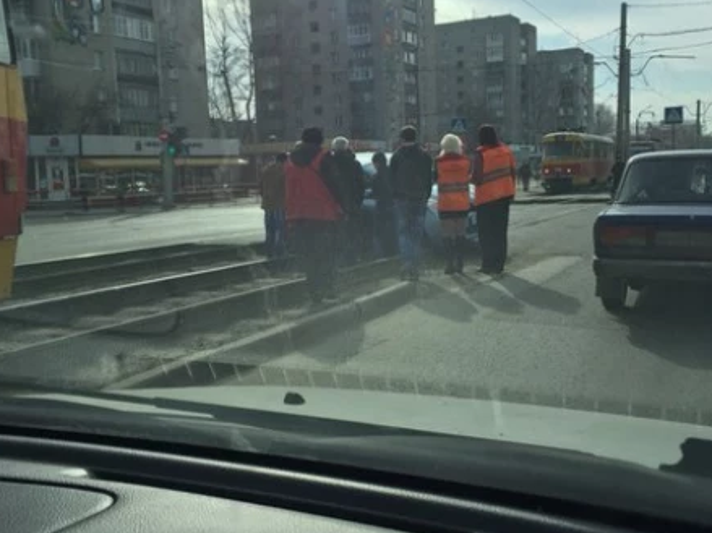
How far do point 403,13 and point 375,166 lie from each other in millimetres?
49143

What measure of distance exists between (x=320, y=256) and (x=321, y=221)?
0.36 metres

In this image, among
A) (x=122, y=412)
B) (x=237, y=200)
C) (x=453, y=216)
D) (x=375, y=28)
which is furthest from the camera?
(x=375, y=28)

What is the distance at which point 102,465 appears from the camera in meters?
2.50

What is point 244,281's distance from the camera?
11214 mm

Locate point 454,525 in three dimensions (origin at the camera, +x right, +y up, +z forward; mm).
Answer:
(224, -587, 2040)

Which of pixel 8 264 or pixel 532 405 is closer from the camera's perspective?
pixel 532 405

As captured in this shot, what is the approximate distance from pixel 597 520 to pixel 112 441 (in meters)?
1.39

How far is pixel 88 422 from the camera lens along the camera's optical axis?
2.74 metres

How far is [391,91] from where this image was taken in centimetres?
6774

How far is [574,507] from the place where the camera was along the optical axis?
2019 mm

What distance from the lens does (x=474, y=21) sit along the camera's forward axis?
79467 millimetres

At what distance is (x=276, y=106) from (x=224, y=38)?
16.7 metres

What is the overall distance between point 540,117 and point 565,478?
77853mm

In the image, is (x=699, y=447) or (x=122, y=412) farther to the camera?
(x=122, y=412)

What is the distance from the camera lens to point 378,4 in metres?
57.0

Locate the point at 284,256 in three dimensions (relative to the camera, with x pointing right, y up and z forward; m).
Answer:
(-1.00, 0.14, 12.62)

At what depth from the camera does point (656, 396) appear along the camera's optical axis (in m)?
5.34

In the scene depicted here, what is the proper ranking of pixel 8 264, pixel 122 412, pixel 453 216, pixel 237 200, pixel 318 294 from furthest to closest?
1. pixel 237 200
2. pixel 453 216
3. pixel 318 294
4. pixel 8 264
5. pixel 122 412

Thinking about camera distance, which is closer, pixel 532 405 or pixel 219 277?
pixel 532 405

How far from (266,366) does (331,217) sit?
3098 millimetres

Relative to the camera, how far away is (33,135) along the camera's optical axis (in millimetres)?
47667

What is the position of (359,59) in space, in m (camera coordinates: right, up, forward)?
(0.22, 14.13, 61.74)
